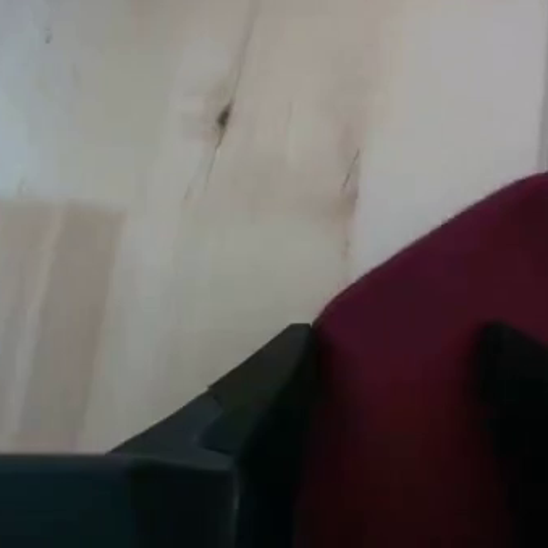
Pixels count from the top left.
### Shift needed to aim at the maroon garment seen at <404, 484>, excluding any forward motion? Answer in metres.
right 0.001; down 0.021

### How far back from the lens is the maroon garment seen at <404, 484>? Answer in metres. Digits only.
0.102

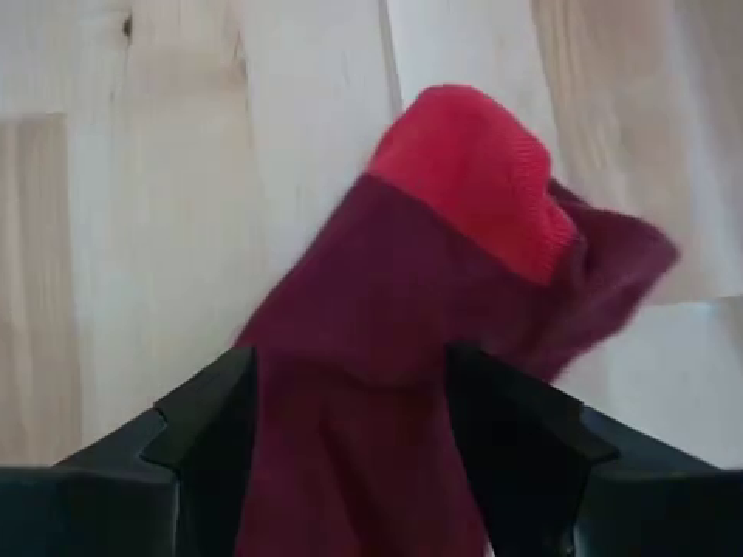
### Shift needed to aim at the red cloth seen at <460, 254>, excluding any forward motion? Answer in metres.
right 0.030; up 0.017

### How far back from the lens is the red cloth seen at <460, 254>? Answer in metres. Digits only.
0.129

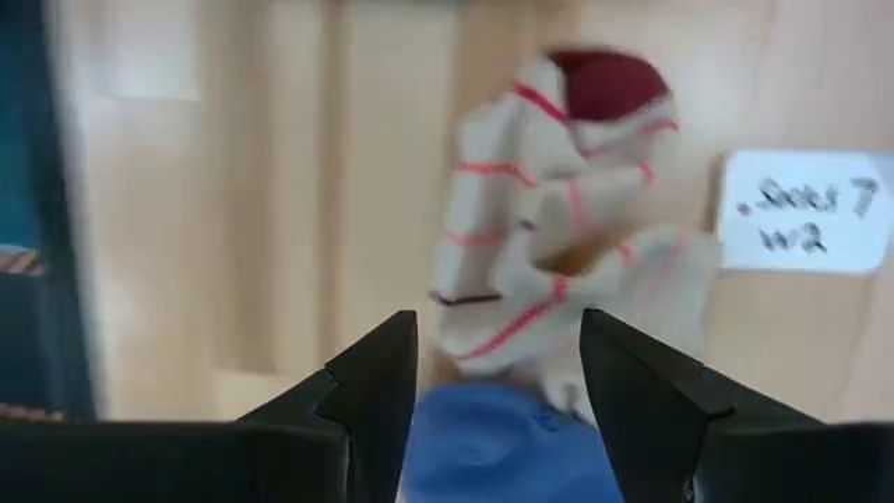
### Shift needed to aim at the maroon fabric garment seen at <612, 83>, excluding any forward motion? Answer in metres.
right 0.033; up 0.056

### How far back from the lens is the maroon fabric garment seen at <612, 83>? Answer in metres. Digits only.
0.122

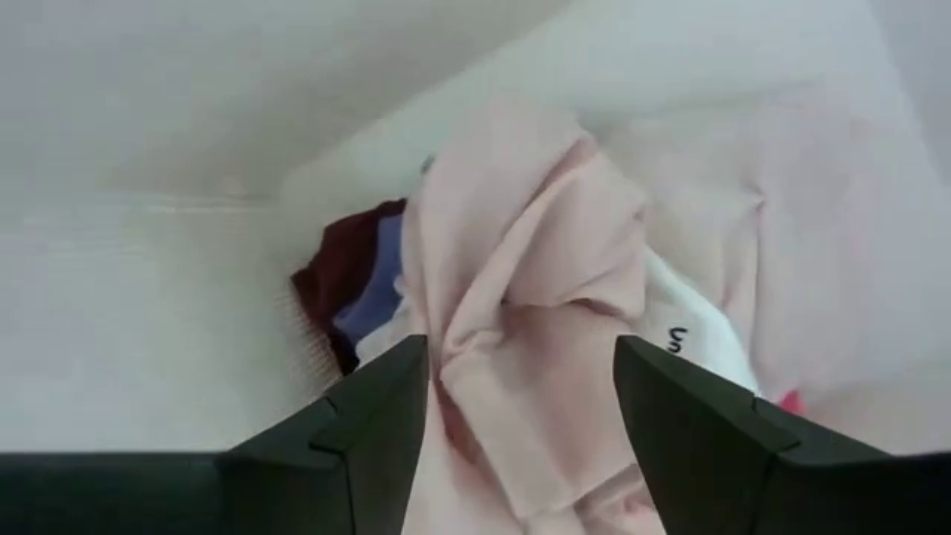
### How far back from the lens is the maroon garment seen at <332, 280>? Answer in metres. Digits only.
0.243

